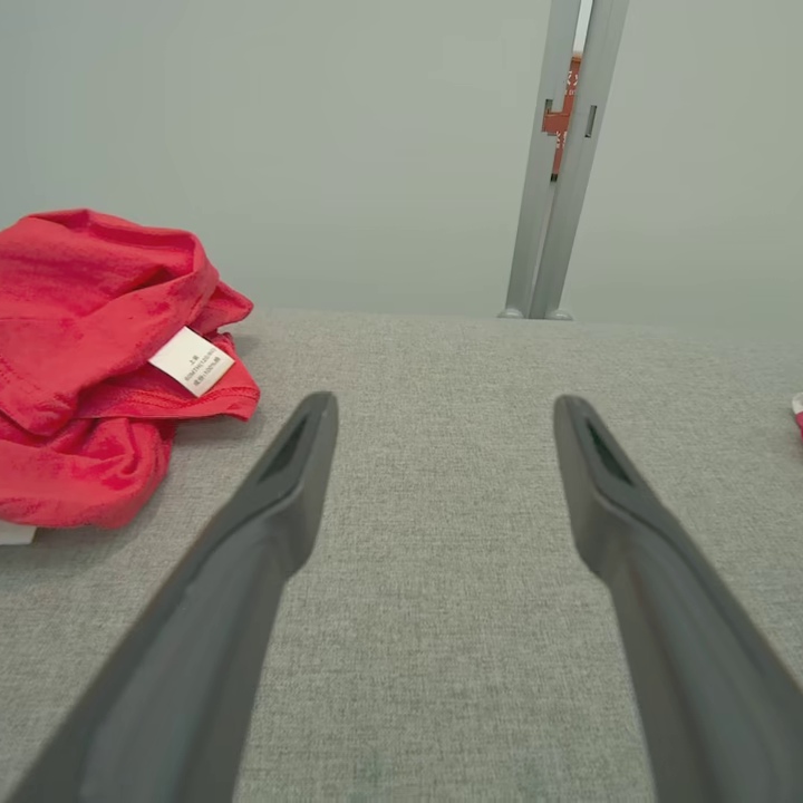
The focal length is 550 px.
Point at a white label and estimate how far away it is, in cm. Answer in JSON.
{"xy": [187, 358], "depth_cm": 27.1}
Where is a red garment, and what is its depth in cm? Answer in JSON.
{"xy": [5, 444], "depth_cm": 21.1}
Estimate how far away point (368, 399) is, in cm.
31.1
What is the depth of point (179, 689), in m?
0.058
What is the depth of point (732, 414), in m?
0.324
